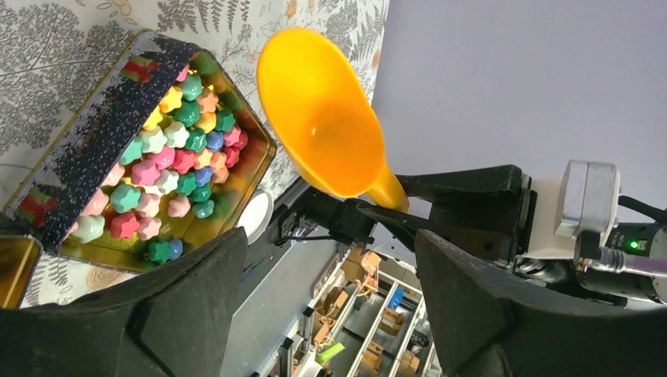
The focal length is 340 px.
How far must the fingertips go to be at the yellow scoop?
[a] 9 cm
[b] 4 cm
[a]
